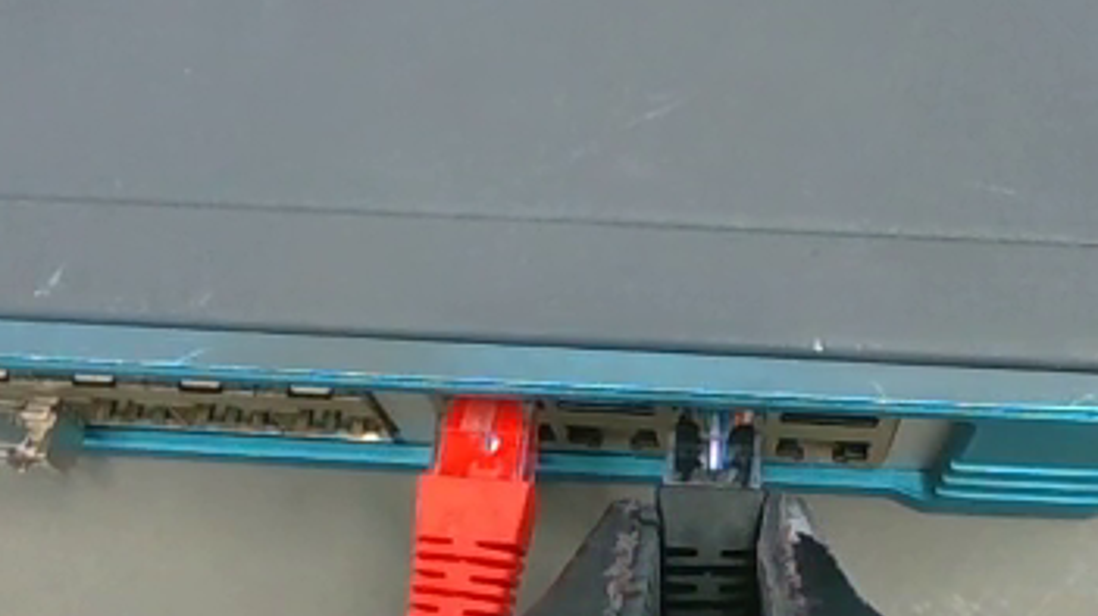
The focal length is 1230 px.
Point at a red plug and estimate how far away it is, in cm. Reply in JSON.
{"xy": [480, 495], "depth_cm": 14.6}
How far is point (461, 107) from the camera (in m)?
0.16
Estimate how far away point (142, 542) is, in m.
0.17
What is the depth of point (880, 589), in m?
0.17
